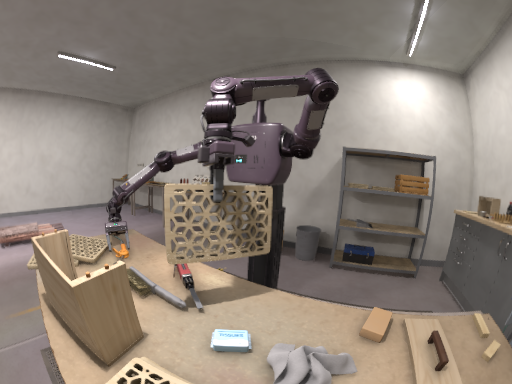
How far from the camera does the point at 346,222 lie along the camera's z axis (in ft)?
7.765

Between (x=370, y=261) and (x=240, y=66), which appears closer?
(x=370, y=261)

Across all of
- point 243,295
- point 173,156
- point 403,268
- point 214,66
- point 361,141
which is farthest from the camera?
point 214,66

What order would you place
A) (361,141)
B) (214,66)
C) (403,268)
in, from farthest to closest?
(214,66) > (361,141) > (403,268)

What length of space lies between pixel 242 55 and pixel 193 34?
0.887 m

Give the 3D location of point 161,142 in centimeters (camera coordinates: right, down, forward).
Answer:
(-227.0, -118.9, 428.6)

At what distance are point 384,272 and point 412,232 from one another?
0.619 meters

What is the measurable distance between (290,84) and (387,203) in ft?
8.301

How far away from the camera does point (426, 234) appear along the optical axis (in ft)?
5.528

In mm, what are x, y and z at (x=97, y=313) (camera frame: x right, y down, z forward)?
(-264, 202, 210)

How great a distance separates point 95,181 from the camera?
165.67 inches

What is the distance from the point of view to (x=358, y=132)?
2420 mm

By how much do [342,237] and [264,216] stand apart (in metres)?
2.487

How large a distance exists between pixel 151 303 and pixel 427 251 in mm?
3210

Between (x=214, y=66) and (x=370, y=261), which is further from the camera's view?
(x=214, y=66)

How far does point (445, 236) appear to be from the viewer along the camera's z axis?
185.6cm

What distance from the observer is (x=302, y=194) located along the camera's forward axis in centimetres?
285.5

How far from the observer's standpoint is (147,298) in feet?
1.491

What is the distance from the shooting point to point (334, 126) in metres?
2.570

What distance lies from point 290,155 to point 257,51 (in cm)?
261.3

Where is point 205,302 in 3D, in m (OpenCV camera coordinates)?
(-0.144, 0.315, 0.491)

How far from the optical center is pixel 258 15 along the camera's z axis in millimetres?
1663

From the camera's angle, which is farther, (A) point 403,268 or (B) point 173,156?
(A) point 403,268
